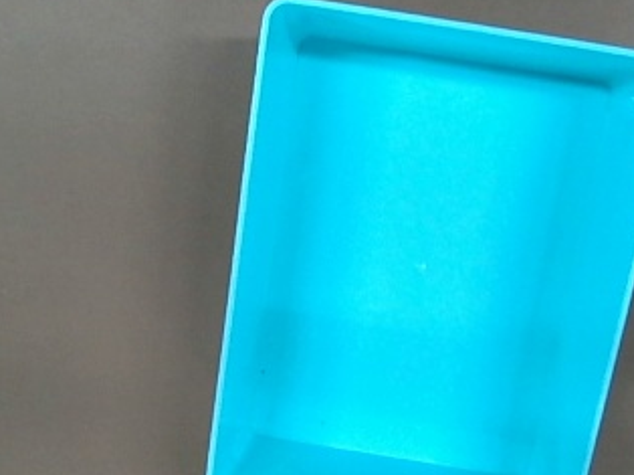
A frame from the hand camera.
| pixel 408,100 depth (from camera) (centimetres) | 55 |
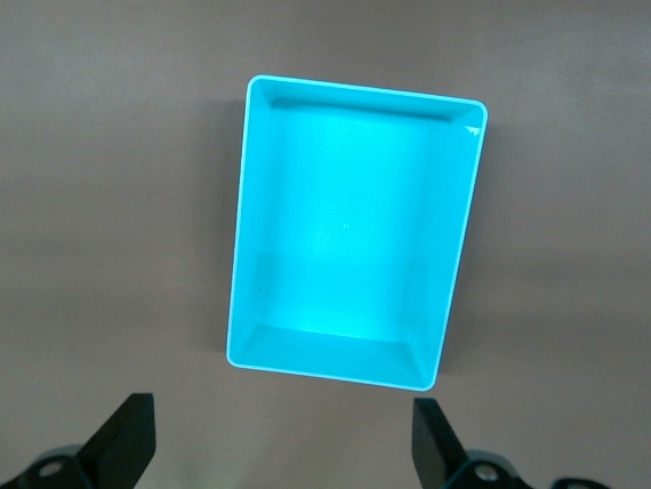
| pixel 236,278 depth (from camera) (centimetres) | 49 |
